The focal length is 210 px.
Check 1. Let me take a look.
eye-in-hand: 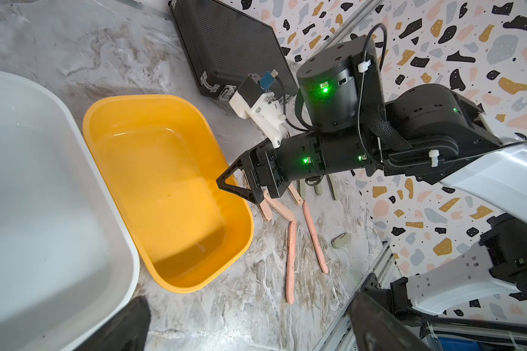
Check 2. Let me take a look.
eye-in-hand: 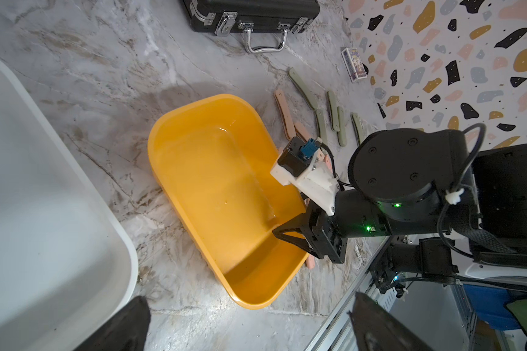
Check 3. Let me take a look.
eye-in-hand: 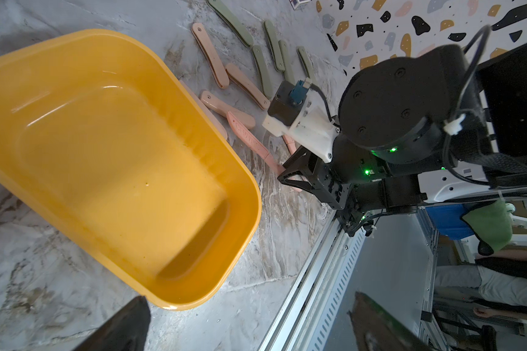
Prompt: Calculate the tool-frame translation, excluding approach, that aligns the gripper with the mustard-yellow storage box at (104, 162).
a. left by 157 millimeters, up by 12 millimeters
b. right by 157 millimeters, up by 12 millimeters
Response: a

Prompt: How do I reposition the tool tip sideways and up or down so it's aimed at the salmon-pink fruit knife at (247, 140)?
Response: Left by 4 millimeters, up by 7 millimeters

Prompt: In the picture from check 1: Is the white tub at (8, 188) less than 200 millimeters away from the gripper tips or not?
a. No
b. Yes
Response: a

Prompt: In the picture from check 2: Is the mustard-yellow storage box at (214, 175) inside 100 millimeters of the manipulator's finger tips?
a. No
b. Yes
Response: a

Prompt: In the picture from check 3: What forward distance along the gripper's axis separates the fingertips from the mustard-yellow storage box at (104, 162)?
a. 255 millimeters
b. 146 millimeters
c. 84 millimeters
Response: b

